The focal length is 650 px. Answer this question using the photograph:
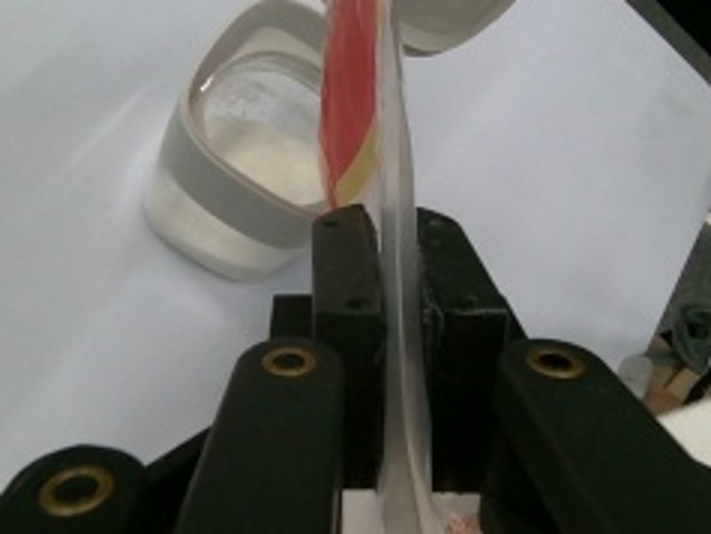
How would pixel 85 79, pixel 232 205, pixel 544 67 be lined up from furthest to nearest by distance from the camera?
pixel 544 67 → pixel 85 79 → pixel 232 205

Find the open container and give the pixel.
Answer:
(241, 169)

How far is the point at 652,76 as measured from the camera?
45.6 centimetres

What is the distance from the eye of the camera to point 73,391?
0.265 m

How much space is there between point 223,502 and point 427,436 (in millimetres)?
35

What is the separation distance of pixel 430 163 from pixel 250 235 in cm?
15.7

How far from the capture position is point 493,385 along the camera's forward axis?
0.249 feet

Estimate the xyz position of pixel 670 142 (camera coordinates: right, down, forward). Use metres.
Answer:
(0.211, -0.084, 0.449)

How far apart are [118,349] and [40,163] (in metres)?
0.090

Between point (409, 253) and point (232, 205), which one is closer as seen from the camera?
point (409, 253)

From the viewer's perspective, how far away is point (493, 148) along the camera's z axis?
386 mm

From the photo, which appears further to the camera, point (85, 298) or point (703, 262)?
point (703, 262)

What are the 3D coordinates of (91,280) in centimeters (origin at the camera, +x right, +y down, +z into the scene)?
(-11.5, 0.6, 27.7)

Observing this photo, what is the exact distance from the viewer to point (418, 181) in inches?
14.14

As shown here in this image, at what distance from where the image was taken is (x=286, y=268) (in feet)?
1.033

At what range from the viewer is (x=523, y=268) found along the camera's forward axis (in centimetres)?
37.6

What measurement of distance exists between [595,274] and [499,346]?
1.110 ft

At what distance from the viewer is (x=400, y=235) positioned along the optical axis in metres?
0.095
